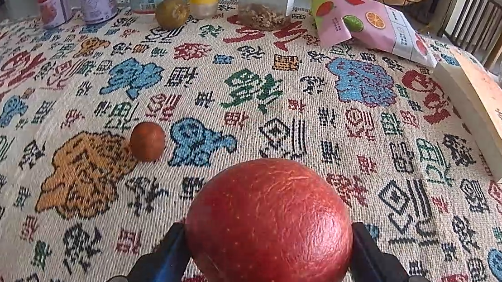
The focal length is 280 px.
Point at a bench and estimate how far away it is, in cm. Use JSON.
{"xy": [308, 97], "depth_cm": 28.4}
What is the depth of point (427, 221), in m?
0.20
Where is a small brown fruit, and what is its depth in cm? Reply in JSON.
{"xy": [147, 140], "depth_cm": 19.7}
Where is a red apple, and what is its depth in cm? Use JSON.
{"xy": [269, 242], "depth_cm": 8.3}
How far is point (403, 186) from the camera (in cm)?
22.2
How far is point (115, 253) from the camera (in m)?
0.16
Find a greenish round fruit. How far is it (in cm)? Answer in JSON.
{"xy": [172, 12], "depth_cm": 33.3}
